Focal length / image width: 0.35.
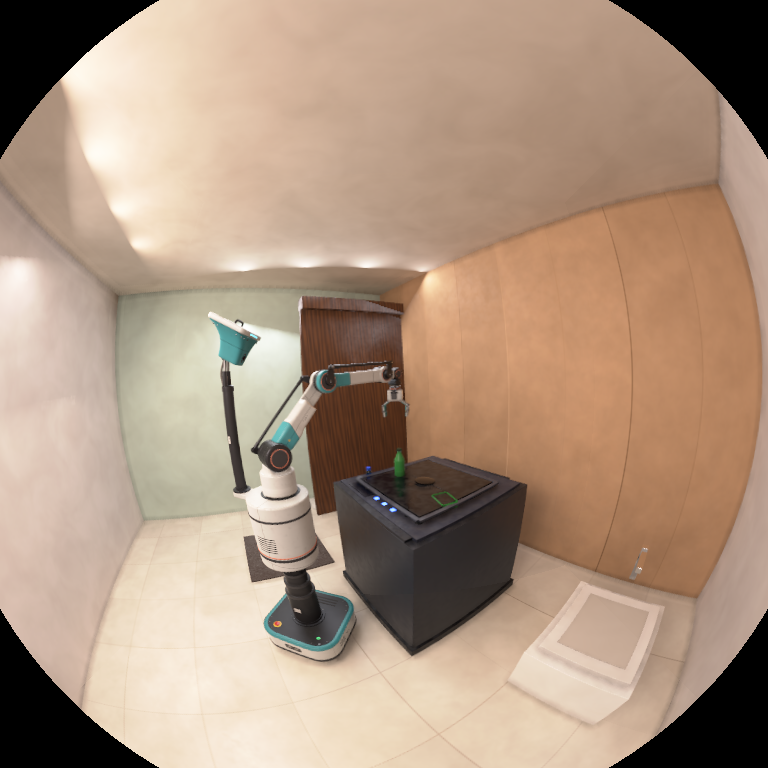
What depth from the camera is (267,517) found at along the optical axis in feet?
2.987

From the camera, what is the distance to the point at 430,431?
9.430 feet

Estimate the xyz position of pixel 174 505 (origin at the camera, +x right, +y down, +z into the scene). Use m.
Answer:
(-2.410, 1.398, 2.198)

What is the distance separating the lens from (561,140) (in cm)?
66.9

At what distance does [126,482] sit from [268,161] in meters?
3.208

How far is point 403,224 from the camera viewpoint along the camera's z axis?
5.527 ft

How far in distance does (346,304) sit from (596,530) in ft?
10.044

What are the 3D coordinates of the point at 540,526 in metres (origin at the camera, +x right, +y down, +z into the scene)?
(1.269, 1.155, 1.704)

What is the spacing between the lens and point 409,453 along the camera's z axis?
10.628 feet

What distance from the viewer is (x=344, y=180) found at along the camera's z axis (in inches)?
45.10

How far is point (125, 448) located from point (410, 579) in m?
3.128

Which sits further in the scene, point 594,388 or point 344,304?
point 344,304

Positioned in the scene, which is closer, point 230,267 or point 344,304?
point 230,267

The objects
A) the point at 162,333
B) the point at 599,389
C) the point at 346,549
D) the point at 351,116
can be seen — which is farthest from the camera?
the point at 162,333

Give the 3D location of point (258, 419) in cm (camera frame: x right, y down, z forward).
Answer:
(-141.6, 40.0, 278.4)

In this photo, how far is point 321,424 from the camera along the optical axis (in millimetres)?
2701

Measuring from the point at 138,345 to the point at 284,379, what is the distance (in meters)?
1.806

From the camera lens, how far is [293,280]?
2.671m

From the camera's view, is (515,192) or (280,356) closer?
(515,192)

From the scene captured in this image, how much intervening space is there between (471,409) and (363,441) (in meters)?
1.261

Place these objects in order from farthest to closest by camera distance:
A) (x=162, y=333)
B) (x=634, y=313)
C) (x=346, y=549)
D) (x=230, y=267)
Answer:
(x=162, y=333)
(x=230, y=267)
(x=346, y=549)
(x=634, y=313)

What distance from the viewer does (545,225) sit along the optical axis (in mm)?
1498

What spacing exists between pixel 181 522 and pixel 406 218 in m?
3.692
